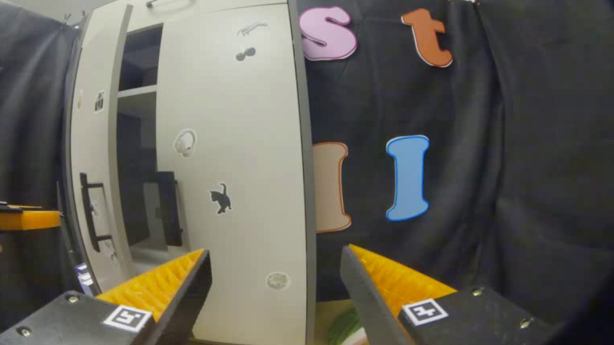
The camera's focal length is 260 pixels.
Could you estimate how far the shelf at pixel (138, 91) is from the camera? 41.3 cm
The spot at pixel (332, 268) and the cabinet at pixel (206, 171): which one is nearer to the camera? The cabinet at pixel (206, 171)
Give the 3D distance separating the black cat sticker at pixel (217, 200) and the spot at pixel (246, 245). 9.7 cm
